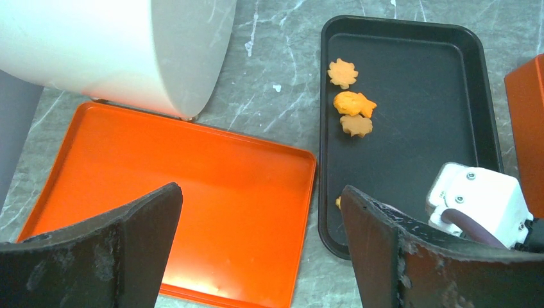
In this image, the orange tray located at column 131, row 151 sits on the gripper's left.
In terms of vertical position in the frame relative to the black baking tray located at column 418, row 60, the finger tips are further down.
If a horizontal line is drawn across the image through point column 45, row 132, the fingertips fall below it.
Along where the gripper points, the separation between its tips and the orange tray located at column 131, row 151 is 15.0 cm.
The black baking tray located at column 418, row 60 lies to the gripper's right.
